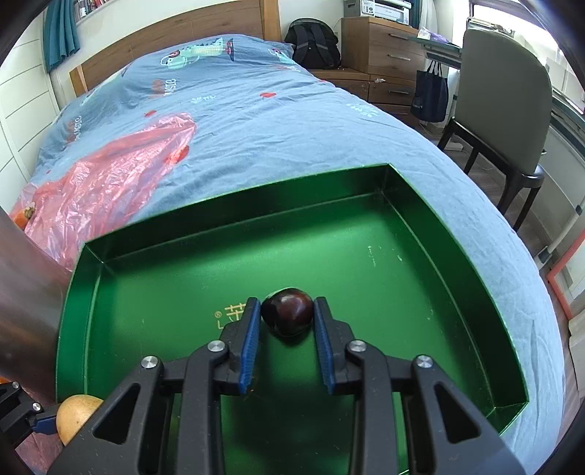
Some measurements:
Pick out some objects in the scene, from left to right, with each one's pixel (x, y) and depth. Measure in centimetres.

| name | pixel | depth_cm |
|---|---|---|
| green metal tray | [166, 286] | 15.4 |
| wooden drawer cabinet | [382, 90] | 110.0 |
| dark blue tote bag | [430, 99] | 92.1 |

